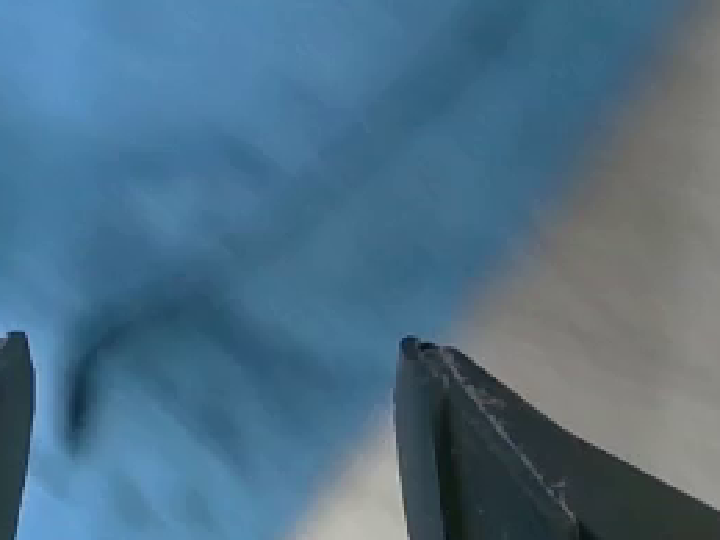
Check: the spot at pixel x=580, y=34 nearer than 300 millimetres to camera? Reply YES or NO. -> YES
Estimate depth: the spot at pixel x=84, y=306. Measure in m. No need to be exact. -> about 0.20 metres
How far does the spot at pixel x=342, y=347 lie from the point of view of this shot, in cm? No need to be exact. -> about 18 centimetres
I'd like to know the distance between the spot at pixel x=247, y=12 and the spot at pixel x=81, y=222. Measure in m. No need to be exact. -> about 0.05 metres
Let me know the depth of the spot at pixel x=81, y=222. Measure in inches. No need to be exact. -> about 8 inches
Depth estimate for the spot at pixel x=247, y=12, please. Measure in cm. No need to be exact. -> about 18 centimetres
